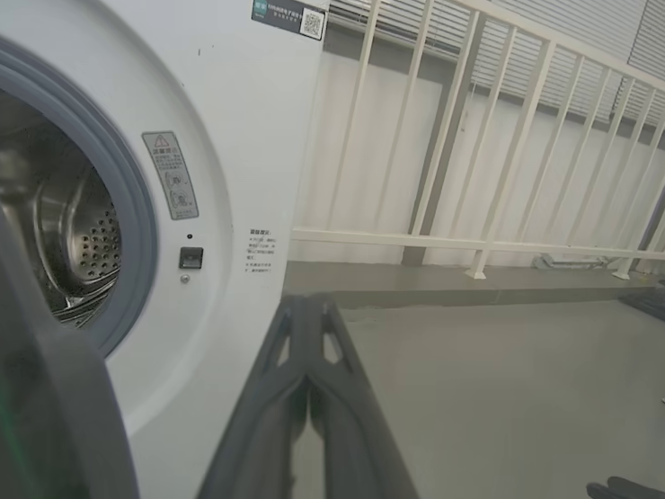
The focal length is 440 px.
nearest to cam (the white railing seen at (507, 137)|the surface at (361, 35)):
surface at (361, 35)
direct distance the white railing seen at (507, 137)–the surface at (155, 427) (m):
1.4
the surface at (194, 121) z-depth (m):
0.4
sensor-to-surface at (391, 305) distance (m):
1.5
